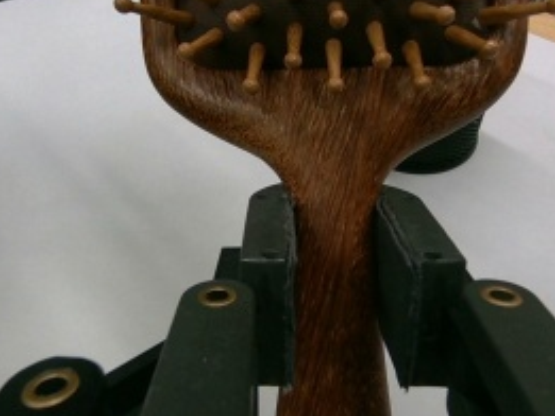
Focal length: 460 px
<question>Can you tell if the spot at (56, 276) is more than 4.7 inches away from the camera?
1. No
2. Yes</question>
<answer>2</answer>
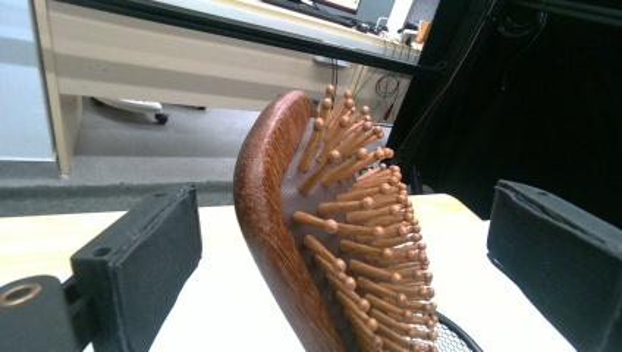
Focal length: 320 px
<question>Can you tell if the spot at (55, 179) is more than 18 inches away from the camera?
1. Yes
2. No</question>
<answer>1</answer>
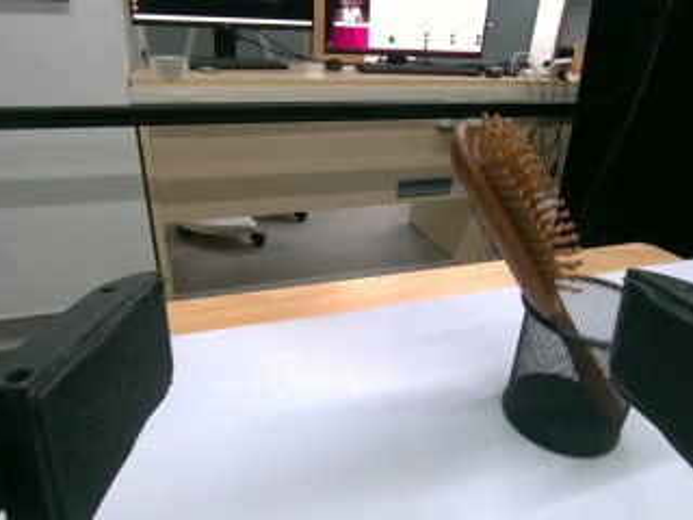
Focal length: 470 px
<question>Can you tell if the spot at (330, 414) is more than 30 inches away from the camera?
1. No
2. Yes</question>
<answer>1</answer>
